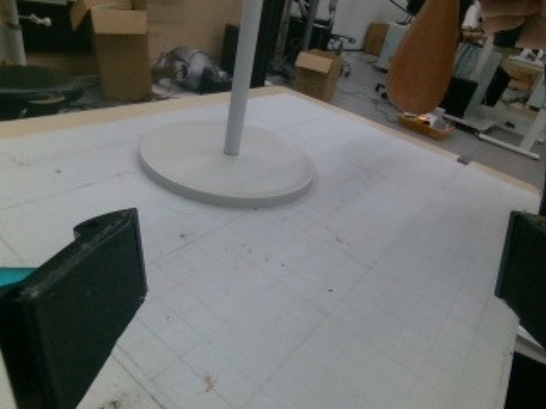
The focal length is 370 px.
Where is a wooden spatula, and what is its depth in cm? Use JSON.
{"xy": [422, 60], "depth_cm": 35.3}
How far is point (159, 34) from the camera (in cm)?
274.3
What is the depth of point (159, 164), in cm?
39.1
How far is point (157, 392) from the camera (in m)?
0.200
